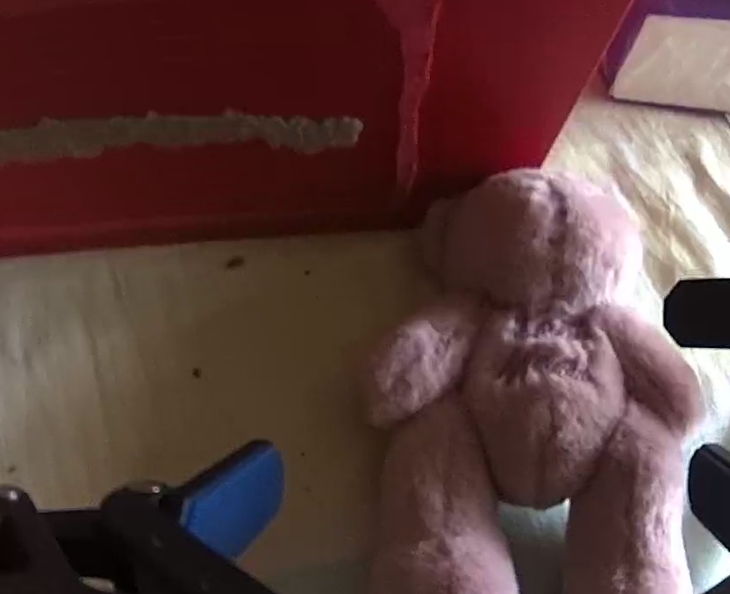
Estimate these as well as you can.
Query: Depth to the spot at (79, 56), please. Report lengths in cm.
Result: 14.0 cm
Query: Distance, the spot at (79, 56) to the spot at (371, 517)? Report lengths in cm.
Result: 14.7 cm
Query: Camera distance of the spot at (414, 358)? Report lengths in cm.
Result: 17.3 cm
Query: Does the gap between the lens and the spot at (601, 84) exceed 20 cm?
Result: yes
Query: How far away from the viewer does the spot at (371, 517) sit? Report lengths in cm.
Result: 18.5 cm
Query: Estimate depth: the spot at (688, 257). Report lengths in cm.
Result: 24.1 cm
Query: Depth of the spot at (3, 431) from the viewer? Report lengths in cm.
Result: 18.4 cm
